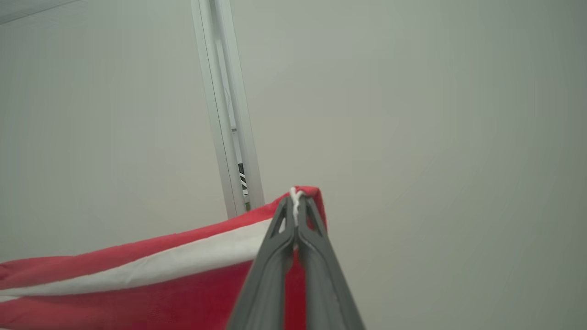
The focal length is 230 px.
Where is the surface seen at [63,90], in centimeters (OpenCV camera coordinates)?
(-45.3, -18.5, 42.9)

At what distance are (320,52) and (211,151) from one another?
279 mm

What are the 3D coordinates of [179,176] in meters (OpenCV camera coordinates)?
(-0.222, -0.013, 0.446)

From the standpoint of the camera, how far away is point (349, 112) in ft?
1.38

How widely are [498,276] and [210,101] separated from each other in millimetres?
619

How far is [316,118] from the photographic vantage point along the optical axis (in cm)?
42.7

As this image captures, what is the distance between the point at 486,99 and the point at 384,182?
231 millimetres

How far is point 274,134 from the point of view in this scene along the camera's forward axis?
435 millimetres

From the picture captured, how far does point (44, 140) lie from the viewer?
439 mm

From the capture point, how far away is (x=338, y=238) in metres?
0.43

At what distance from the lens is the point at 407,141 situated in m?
0.41

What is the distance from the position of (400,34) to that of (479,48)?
5.57 inches

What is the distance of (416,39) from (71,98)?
2.191ft

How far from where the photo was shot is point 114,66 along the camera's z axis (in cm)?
42.7

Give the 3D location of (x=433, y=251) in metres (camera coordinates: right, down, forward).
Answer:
(0.257, 0.125, 0.408)

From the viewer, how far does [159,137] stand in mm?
439

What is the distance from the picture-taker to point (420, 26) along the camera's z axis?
39.9cm

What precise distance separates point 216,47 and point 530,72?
567mm
